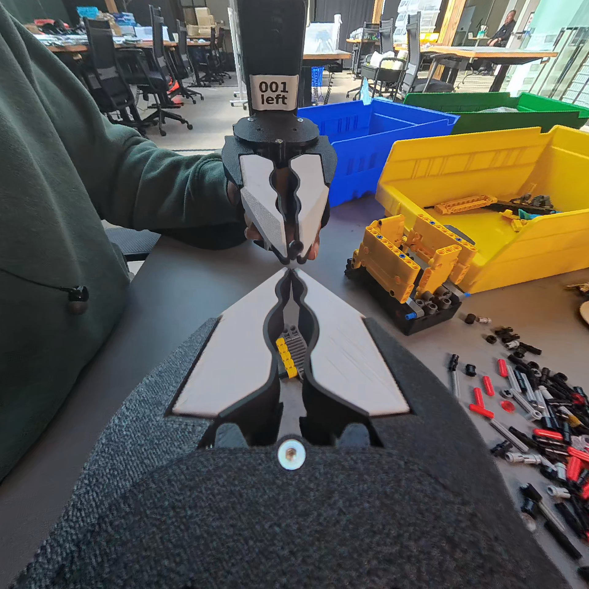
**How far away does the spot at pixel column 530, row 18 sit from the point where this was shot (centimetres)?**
383.4

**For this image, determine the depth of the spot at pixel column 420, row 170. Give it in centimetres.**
36.5

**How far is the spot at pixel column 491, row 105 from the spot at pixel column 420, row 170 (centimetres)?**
47.3

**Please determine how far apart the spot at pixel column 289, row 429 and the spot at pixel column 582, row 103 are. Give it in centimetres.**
584.7

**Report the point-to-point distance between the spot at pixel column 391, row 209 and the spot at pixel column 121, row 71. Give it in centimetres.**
383.5

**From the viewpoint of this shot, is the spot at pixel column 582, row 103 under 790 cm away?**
yes

